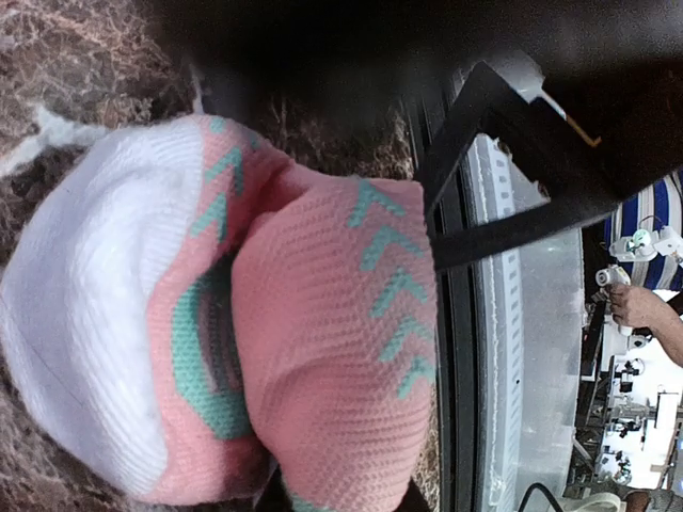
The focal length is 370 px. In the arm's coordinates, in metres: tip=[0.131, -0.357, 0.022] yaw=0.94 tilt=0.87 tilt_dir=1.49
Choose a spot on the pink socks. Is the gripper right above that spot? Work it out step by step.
Pink socks: at (320, 353)
Going straight down, the gripper lands at: (304, 433)
Gap right in the image ≈ -0.024 m (as if seen from straight overhead; perspective puts the point's pixel right of the landing spot)
Gap up in the image ≈ 0.037 m
Image right, in the arm's axes = (cos(yaw), sin(yaw)) = (cos(0.94), sin(0.94)) = (0.590, 0.808)
Image up, in the arm's axes = (-sin(yaw), cos(yaw)) = (-0.808, 0.590)
Move = gap right × image right + gap up × image up = -0.024 × (0.590, 0.808) + 0.037 × (-0.808, 0.590) = (-0.044, 0.002) m
New position = tip + move = (0.131, -0.357) + (-0.044, 0.002) = (0.087, -0.355) m
Distance to move = √((-0.044)² + 0.002²) = 0.044 m
Lined up (within 0.02 m)? 0.044 ≥ 0.02, so no
